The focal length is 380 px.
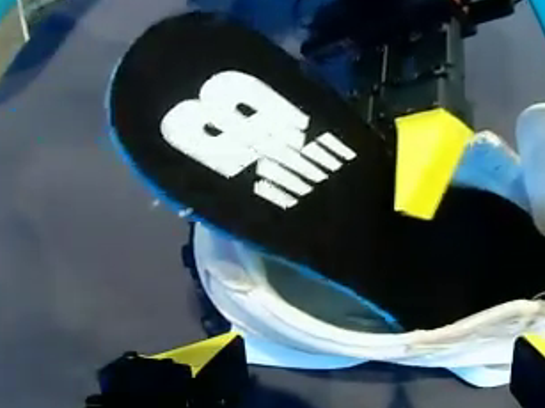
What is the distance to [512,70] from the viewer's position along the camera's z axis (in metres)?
0.325

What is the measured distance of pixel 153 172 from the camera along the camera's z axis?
0.086m

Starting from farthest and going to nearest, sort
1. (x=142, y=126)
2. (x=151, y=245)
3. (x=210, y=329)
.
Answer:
(x=151, y=245) > (x=210, y=329) > (x=142, y=126)

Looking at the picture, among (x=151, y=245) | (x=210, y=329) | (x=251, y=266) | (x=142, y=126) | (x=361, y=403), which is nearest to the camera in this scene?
(x=142, y=126)

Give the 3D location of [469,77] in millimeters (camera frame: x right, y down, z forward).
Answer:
(186, -128, 314)

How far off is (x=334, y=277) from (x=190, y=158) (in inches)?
2.11

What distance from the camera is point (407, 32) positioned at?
14.3 centimetres

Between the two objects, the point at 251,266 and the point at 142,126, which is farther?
the point at 251,266

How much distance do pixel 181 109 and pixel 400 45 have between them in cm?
10.4

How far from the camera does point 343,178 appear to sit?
0.376ft

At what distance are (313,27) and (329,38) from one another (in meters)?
0.017

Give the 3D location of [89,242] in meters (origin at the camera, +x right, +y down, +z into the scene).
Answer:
(-0.130, 0.025, 0.239)

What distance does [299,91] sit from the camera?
0.108m

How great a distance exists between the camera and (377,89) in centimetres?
14.8

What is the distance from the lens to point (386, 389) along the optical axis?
0.193 m

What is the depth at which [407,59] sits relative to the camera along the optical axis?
0.138 m

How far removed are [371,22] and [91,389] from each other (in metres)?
0.259

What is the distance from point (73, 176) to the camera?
264mm

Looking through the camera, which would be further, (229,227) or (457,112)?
(457,112)

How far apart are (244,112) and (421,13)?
0.092m

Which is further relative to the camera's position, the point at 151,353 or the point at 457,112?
the point at 151,353

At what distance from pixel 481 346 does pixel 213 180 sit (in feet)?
0.404

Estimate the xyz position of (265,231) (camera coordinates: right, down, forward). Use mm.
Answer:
(-2, 7, 98)
